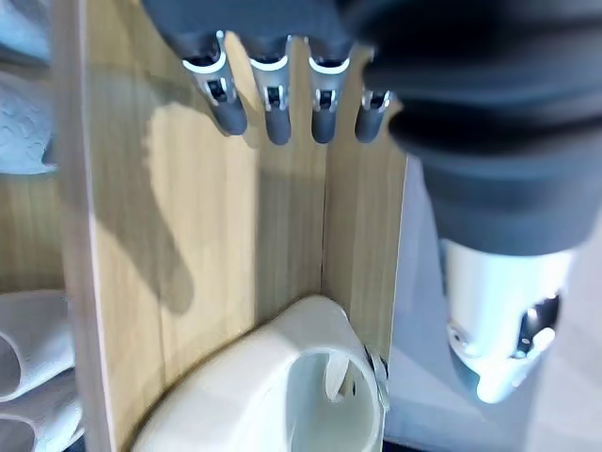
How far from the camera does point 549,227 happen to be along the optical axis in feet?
0.285

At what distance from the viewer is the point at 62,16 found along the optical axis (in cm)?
9.6

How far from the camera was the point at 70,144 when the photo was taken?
10.3cm

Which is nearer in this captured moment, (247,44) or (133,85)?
(247,44)

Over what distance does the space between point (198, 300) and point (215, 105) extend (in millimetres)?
104

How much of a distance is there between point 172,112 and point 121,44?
2.9 centimetres

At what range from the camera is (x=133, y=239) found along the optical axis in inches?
4.90

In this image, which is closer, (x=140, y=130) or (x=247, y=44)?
(x=247, y=44)

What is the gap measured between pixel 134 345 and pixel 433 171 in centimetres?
13.8

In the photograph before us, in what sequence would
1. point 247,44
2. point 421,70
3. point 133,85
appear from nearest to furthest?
point 421,70 → point 247,44 → point 133,85

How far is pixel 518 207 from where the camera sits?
81 mm

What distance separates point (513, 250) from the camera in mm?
104

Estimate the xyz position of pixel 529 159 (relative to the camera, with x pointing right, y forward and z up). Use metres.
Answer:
(0.048, 0.063, 0.018)

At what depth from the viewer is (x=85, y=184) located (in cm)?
10.5

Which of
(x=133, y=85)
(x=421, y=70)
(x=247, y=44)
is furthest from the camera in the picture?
(x=133, y=85)

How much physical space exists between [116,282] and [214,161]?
0.078 m

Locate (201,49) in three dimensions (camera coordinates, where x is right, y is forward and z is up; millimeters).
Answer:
(-30, 84, 55)

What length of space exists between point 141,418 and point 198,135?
0.139 m

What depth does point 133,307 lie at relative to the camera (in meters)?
0.129

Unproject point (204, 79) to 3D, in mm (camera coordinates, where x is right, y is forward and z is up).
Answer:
(-33, 96, 53)

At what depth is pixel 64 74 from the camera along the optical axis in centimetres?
10.0

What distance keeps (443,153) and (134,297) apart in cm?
13.0

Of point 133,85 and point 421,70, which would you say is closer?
point 421,70
